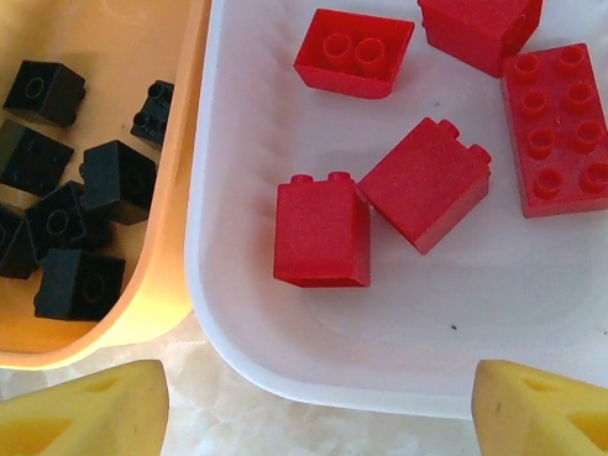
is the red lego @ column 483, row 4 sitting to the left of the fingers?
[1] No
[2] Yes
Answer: [1]
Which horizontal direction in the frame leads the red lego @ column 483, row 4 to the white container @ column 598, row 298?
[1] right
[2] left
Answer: [1]
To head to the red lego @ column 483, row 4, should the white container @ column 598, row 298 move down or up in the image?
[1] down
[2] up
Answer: [2]
